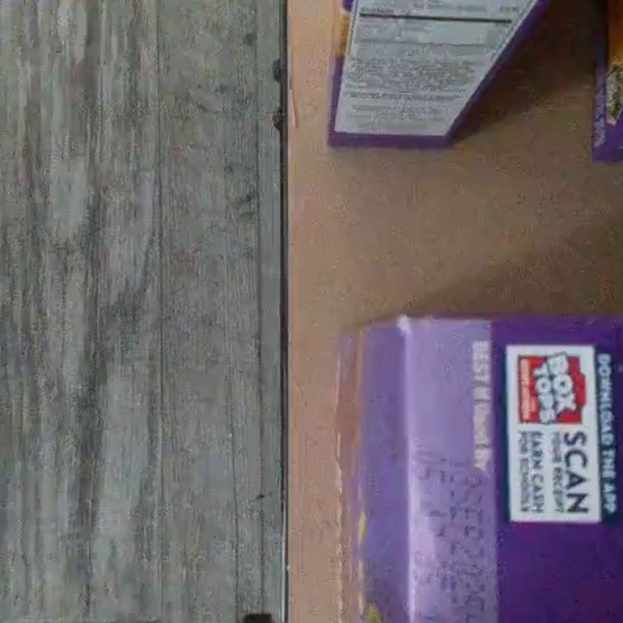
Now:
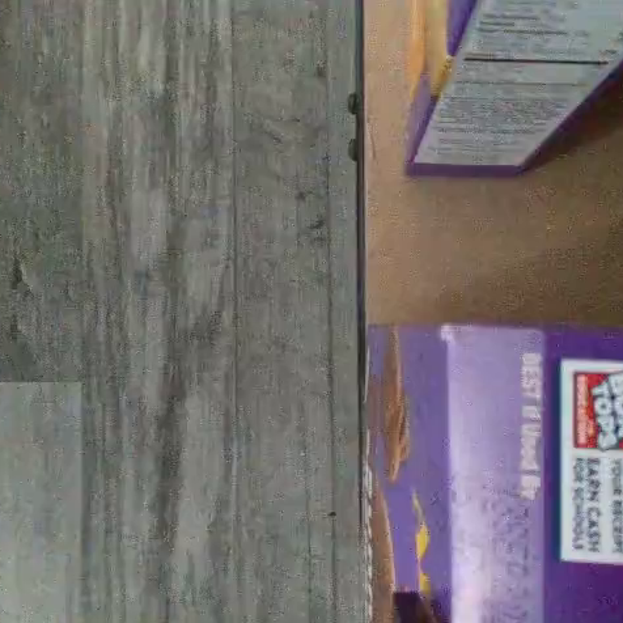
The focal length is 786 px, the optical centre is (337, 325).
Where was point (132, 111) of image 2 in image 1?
[52, 78]
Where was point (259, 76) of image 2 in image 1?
[185, 42]
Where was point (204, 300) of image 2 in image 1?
[128, 275]
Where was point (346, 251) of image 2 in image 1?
[276, 227]
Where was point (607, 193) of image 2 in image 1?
[536, 167]
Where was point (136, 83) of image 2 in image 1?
[56, 48]
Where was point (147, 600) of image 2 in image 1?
[67, 586]
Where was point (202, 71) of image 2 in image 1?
[125, 37]
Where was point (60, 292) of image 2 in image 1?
out of view
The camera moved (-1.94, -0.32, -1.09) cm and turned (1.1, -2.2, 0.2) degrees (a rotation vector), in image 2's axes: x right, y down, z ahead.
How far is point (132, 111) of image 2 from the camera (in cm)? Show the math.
Same point in image 1: (52, 78)
Lens distortion: small
Without the rotation = (52, 78) rotated by (-1.1, 2.2, -0.2) degrees = (86, 98)
Parallax in x = 86 − 132 = -46 px
Pixels from centre = 86 − 337 = -251 px
Depth = (focal length × move right − pixels from centre × move ahead) / parallax = (786 × (-1.94) − (-251) × (-1.09)) / (-46) = (-1524.84 − 273.59) / (-46) = -1798.43 / (-46) = 39.1 cm
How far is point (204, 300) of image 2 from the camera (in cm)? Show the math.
Same point in image 1: (128, 275)
Lens distortion: small
Without the rotation = (128, 275) rotated by (-1.1, 2.2, -0.2) degrees = (160, 291)
Parallax in x = 160 − 204 = -44 px
Pixels from centre = 160 − 337 = -177 px
Depth = (focal length × move right − pixels from centre × move ahead) / parallax = (786 × (-1.94) − (-177) × (-1.09)) / (-44) = (-1524.84 − 192.93) / (-44) = -1717.77 / (-44) = 39.0 cm
